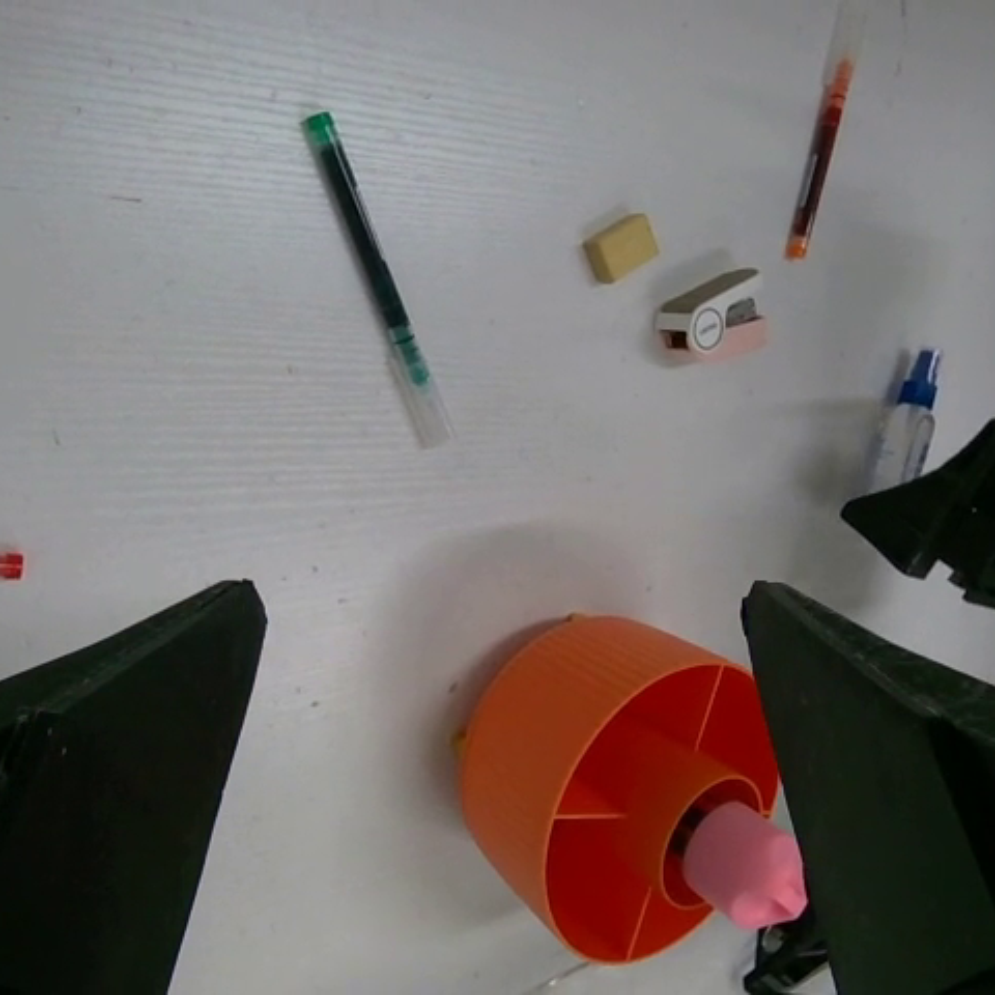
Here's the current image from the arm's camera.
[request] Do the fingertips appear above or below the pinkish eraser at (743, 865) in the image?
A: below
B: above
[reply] B
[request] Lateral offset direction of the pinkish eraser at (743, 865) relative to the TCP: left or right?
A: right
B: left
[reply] A
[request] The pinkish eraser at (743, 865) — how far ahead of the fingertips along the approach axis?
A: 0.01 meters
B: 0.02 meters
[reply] A
